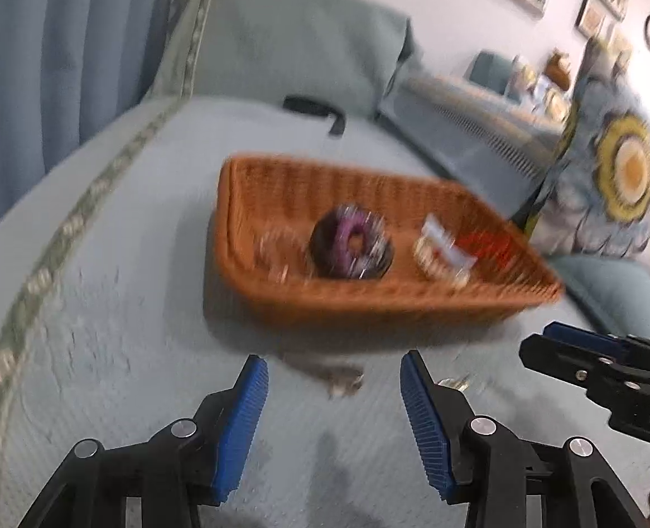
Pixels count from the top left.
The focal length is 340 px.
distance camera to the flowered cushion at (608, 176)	373 mm
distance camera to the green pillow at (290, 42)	929 mm
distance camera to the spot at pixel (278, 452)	164 mm
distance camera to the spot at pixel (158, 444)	66 mm
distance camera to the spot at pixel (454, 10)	1066 mm
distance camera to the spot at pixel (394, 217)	370 mm
